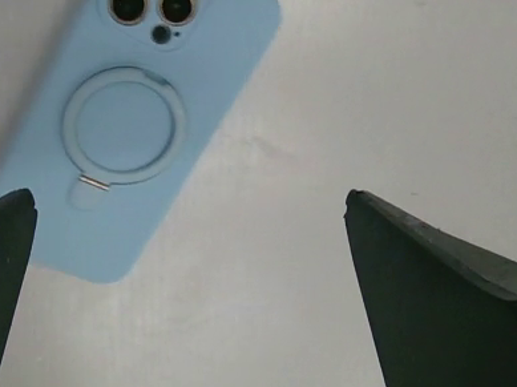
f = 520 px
the phone near (x=170, y=32) forward separation from the gripper tips along the tool axis: 10.1 centimeters
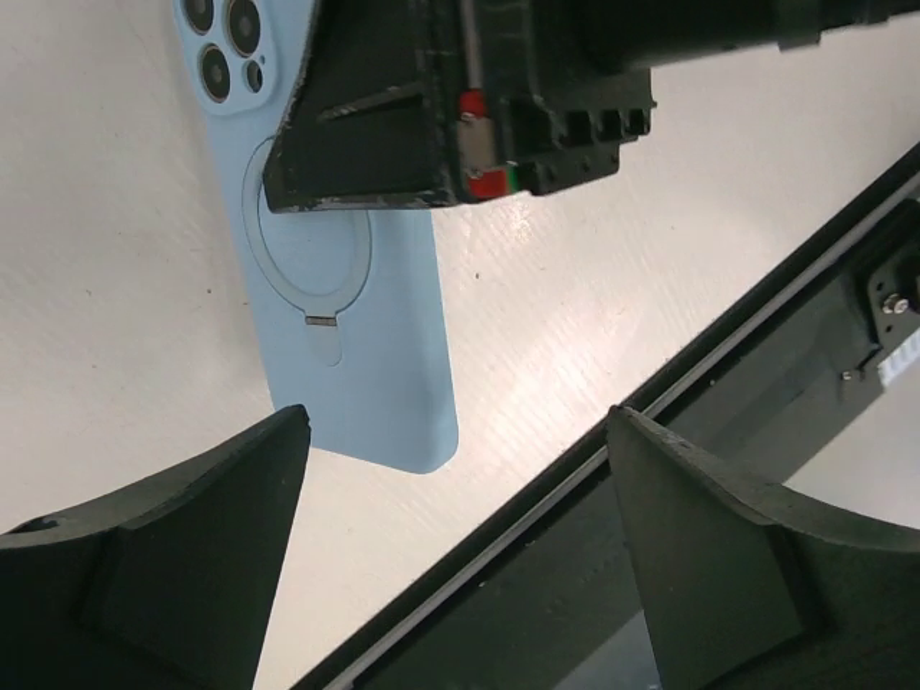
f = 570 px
the light blue case near (x=342, y=283) forward separation from the gripper tips along the tool axis: 4.4 centimeters
